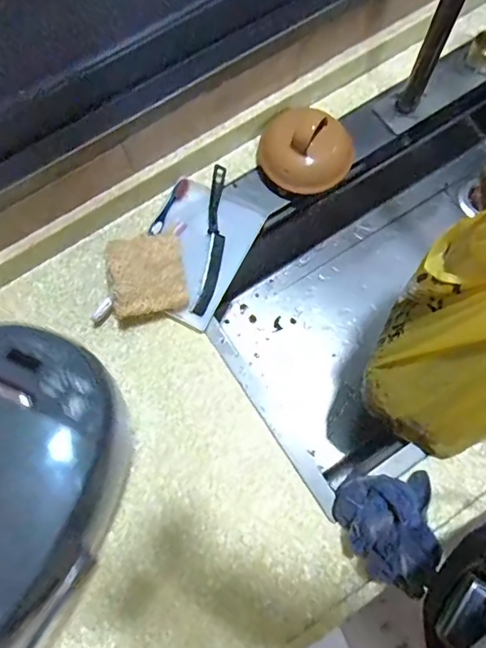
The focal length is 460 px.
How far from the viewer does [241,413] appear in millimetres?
579

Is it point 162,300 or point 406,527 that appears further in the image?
point 162,300

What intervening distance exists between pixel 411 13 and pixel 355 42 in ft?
0.27

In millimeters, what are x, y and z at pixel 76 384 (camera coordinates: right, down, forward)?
(-153, 56, 421)

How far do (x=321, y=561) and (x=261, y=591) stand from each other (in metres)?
0.08

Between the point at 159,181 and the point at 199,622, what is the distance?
0.57 m

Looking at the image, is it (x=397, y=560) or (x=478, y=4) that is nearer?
(x=397, y=560)

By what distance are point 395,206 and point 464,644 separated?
0.75m

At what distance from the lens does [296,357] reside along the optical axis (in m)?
0.81

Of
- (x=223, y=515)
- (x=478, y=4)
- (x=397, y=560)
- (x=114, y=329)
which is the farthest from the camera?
(x=478, y=4)

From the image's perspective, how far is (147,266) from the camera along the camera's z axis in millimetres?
555

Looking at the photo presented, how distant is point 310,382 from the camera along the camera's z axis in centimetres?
80.3

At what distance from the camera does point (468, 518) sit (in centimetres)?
53.0

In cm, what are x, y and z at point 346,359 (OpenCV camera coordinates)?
(18.4, 6.2, 81.2)

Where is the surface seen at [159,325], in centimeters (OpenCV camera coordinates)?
(-11.2, 0.1, 61.2)

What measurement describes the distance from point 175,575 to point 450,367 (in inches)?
15.30

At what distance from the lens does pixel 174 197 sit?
0.66 metres

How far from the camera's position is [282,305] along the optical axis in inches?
32.81

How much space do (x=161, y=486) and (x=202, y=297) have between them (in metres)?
0.25

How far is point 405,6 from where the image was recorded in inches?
25.64

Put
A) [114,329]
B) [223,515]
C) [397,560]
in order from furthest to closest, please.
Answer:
[114,329], [223,515], [397,560]

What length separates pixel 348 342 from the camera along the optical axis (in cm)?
81.7

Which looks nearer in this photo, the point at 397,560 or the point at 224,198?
the point at 397,560
